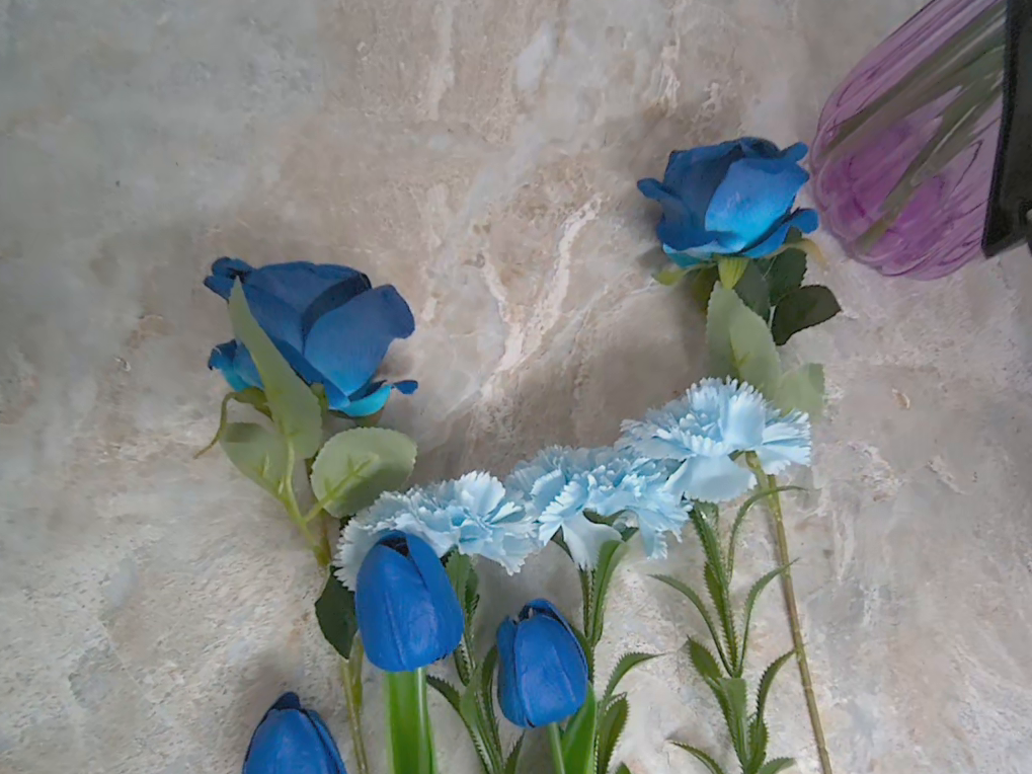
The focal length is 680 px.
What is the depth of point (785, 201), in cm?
28.5
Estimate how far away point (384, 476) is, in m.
0.239
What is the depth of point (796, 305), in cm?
30.9
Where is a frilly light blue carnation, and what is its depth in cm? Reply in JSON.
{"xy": [718, 422], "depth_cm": 25.6}
